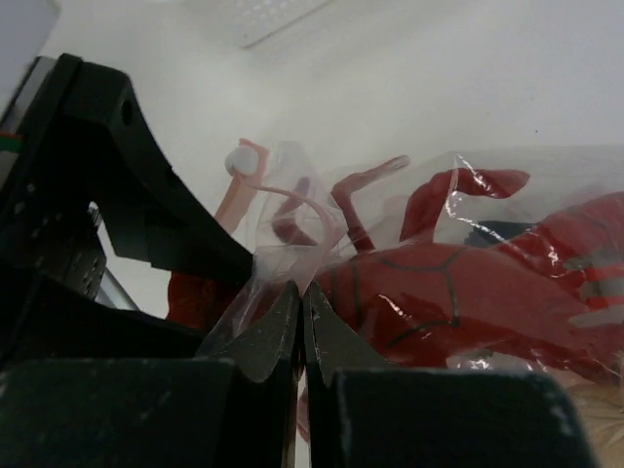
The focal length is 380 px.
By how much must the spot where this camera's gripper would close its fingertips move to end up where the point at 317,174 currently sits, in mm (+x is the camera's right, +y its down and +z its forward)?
(8, -70, 154)

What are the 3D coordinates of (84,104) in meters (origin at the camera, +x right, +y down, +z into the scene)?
(-0.060, -0.035, 0.100)

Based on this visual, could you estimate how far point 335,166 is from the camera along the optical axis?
0.31 metres

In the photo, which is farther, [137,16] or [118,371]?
[137,16]

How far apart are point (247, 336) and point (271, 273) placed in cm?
7.3

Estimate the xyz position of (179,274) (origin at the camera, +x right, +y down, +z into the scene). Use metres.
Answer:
(-0.066, 0.019, 0.191)

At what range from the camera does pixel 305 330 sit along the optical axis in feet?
0.32

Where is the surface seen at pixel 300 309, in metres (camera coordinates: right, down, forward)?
(-0.003, 0.022, 0.114)

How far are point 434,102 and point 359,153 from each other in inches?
2.76

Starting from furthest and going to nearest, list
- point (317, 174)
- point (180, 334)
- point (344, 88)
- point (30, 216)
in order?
point (344, 88), point (317, 174), point (180, 334), point (30, 216)

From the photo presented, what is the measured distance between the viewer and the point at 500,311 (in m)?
0.14

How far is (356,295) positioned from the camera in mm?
143

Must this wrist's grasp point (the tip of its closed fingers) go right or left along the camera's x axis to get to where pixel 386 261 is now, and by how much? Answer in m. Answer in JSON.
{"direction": "right", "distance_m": 0.033}

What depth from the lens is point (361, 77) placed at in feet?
1.07

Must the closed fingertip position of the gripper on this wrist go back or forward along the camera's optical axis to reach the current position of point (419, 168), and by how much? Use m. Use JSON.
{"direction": "forward", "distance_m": 0.133}

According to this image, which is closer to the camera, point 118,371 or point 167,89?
point 118,371

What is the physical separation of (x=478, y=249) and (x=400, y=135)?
174 mm

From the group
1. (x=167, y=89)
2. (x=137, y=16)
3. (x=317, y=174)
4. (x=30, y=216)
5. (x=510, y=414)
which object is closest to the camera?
(x=510, y=414)

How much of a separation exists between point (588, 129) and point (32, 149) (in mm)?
312

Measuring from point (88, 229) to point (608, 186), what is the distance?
0.30m

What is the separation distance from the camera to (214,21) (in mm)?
394

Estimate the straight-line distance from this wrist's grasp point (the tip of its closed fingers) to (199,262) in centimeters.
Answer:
5.2

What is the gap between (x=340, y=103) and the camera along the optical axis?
0.33 meters

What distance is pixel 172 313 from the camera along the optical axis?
0.19m

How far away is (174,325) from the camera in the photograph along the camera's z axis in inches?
5.21

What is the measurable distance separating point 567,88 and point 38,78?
0.31 m

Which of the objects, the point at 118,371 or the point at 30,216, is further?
the point at 30,216
